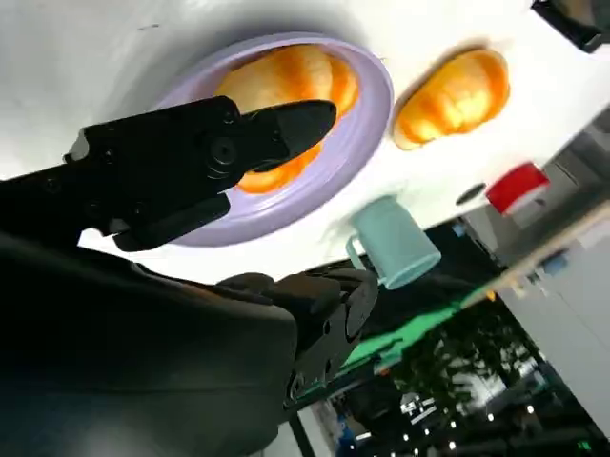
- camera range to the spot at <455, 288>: 39.8 inches.
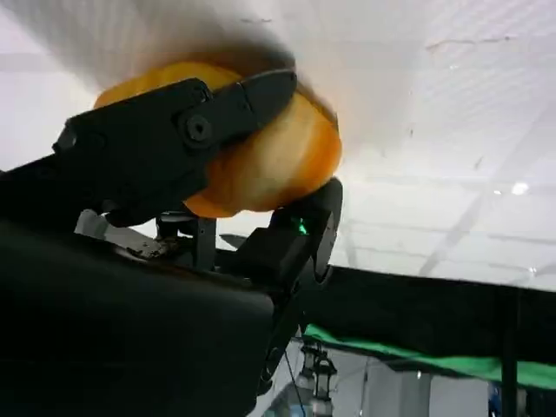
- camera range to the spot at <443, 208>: 8.9 inches.
